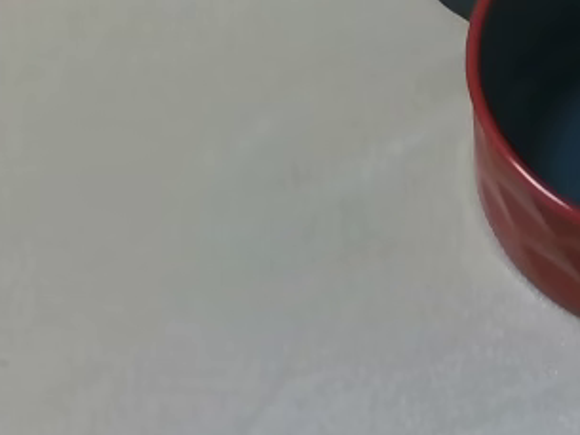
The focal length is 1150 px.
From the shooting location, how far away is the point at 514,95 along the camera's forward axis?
1.360 feet

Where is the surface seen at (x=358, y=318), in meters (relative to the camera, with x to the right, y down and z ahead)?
(0.024, 0.035, 0.401)

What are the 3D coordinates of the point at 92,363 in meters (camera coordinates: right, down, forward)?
(-0.067, 0.050, 0.405)

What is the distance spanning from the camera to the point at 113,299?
0.418 meters

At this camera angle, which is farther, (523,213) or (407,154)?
(407,154)

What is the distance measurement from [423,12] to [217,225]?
0.126 metres

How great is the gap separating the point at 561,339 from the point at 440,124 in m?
0.100

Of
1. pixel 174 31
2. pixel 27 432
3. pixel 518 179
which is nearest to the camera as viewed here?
pixel 518 179

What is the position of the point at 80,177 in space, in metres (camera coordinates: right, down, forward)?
(-0.078, -0.015, 0.447)

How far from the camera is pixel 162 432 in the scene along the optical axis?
15.31 inches

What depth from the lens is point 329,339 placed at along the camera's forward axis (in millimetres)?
399

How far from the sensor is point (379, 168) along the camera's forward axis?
1.421 ft

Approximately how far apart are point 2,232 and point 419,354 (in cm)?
16.1

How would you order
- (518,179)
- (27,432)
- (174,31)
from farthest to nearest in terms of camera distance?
(174,31), (27,432), (518,179)

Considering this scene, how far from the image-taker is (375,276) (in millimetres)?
409

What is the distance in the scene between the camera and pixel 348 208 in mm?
425

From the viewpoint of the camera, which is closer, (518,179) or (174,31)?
(518,179)

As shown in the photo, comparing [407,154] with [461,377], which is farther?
[407,154]

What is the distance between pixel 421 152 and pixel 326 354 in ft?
0.292

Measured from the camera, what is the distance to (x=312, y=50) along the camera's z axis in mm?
466

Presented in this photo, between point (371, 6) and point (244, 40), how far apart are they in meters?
0.054

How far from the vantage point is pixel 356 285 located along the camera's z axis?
1.339 feet

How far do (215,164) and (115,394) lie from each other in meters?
0.096
